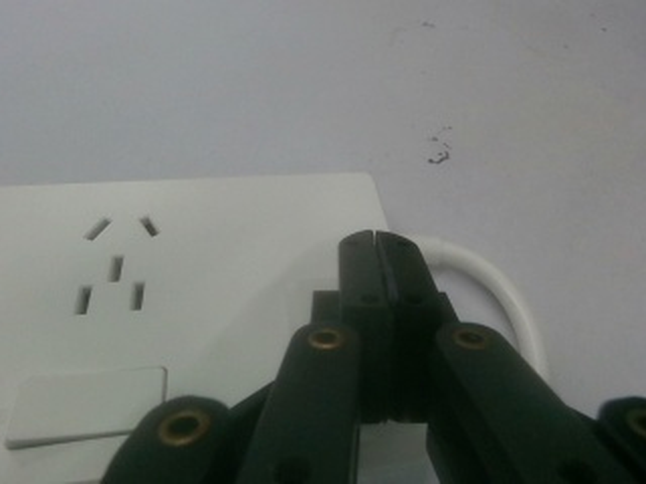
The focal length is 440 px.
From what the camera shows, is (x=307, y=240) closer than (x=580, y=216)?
Yes

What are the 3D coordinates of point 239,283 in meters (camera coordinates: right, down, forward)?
(-0.022, 0.011, 0.117)

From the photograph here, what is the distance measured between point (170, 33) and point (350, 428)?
251 millimetres

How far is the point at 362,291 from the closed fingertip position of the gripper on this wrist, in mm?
30

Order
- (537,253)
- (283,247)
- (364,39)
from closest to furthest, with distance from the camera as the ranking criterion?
(283,247) < (537,253) < (364,39)

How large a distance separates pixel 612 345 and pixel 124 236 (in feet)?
0.51

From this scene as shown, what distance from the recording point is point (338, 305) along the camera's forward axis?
8.9cm

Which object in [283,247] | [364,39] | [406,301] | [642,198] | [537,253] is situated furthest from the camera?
[364,39]

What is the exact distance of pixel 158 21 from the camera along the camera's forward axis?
0.25m

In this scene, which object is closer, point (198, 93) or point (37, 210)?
point (37, 210)

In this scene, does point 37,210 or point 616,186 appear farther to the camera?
point 616,186

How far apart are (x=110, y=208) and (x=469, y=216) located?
128mm

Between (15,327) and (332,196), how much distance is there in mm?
91

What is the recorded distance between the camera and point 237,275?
0.389 feet

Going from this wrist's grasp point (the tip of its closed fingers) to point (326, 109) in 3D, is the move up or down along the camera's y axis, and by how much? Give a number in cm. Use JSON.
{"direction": "up", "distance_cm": 7.1}

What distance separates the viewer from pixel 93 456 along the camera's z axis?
0.09 m

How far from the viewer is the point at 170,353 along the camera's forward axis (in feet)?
0.34

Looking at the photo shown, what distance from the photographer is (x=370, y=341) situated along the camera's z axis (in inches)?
3.04

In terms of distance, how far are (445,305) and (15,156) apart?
0.18m

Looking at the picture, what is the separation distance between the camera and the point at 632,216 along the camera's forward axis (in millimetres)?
179

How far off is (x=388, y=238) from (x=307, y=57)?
16.9cm

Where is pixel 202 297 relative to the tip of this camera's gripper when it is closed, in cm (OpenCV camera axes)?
(-4.3, 0.7, 0.0)

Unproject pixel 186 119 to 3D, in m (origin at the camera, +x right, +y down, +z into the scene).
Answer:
(-0.061, -0.055, 0.197)

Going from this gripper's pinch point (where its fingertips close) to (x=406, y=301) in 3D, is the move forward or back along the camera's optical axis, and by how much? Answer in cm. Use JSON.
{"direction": "back", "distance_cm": 3.3}

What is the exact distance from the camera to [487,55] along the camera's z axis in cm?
25.5

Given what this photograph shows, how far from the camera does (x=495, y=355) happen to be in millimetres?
68

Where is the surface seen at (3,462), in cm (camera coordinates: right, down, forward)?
(-6.2, 4.3, 8.6)
